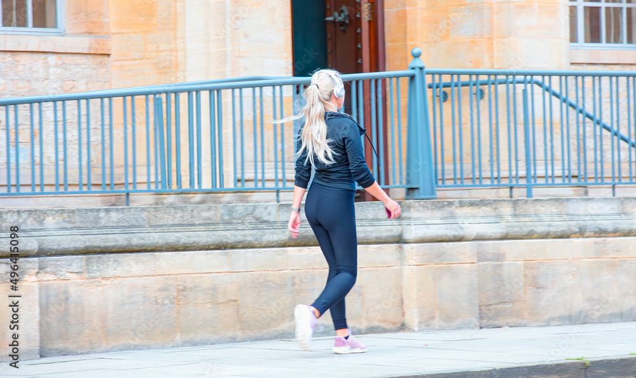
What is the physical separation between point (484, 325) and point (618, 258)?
1.65 metres

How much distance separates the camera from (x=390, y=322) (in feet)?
41.7

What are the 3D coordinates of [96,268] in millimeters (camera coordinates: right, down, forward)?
(-1660, 600, 11344)

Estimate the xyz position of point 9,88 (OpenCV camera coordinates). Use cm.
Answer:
(-324, -105, 1585)

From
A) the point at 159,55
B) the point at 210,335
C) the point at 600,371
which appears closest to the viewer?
the point at 600,371

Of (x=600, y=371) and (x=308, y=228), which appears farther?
(x=308, y=228)

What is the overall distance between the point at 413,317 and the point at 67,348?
3.02 metres

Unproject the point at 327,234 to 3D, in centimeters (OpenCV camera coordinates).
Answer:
(6, 30, 997)

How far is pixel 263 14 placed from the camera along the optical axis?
52.0 feet

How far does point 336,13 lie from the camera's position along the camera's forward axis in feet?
60.7

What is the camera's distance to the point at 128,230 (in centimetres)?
1164

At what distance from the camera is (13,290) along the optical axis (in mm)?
10797

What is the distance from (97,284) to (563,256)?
440cm

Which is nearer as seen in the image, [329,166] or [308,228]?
[329,166]

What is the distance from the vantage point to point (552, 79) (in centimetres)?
1445

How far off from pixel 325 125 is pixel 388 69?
8358mm

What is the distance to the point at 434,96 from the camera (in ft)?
43.4

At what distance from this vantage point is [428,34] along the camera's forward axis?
58.0 feet

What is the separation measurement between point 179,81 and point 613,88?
185 inches

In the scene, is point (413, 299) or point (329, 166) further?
point (413, 299)

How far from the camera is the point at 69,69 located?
16.4 m

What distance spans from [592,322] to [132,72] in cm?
596

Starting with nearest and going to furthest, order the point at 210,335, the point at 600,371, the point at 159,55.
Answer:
1. the point at 600,371
2. the point at 210,335
3. the point at 159,55
